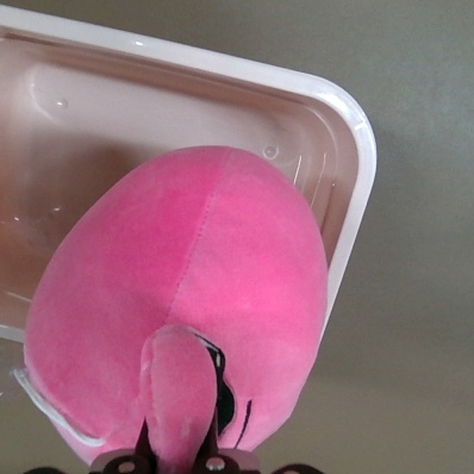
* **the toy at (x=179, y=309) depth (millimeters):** 174
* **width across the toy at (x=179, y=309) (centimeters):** 14.7
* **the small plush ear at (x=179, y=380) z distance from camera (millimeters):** 138
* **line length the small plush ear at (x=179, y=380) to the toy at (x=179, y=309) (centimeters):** 4.1
